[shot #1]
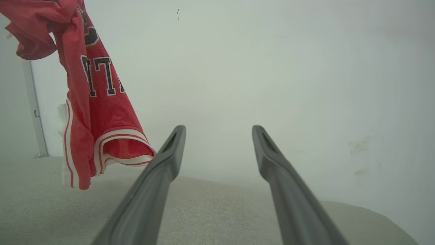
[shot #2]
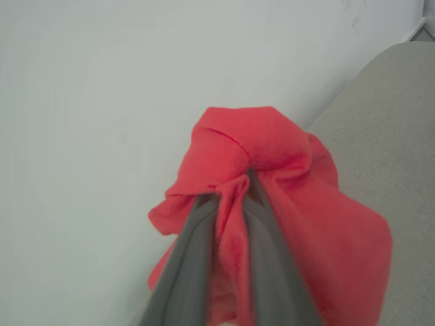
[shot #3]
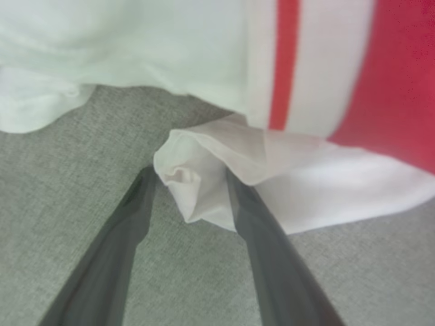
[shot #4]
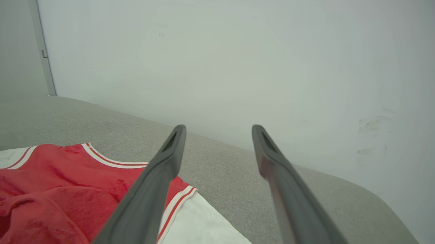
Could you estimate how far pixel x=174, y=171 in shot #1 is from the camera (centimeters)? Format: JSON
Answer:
{"value_cm": 8.5}
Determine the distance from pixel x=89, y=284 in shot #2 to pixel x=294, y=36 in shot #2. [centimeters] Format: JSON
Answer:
{"value_cm": 82.4}
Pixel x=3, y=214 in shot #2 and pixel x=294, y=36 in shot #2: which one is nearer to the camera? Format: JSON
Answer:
{"value": "pixel x=3, y=214 in shot #2"}
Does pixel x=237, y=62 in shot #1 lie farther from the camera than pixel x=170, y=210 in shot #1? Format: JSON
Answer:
{"value": true}
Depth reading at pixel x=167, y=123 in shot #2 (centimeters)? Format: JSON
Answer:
{"value_cm": 48.7}
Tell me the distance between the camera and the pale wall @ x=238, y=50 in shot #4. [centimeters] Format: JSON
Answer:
{"value_cm": 52.6}
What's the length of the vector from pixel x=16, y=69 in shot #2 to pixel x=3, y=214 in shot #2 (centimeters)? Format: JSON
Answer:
{"value_cm": 26.4}
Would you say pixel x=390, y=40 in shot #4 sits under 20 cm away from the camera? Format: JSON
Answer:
{"value": false}
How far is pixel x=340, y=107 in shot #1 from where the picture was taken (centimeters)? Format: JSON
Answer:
{"value_cm": 51.2}
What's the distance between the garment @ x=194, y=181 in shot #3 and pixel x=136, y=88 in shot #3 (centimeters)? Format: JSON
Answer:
{"value_cm": 4.3}
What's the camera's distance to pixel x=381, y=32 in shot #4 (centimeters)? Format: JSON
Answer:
{"value_cm": 40.5}
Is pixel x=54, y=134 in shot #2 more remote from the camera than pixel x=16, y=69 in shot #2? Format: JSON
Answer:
{"value": true}
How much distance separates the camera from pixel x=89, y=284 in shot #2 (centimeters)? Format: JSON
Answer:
{"value_cm": 60.6}
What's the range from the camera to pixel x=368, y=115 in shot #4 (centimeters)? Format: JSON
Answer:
{"value_cm": 47.7}
